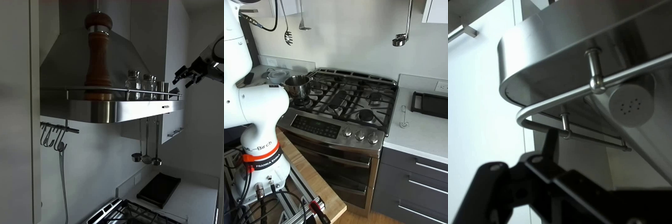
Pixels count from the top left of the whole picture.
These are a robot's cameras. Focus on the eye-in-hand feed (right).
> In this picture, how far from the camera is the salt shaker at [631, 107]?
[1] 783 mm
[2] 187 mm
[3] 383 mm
[2]
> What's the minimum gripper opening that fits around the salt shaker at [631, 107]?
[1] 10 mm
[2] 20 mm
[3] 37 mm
[3]
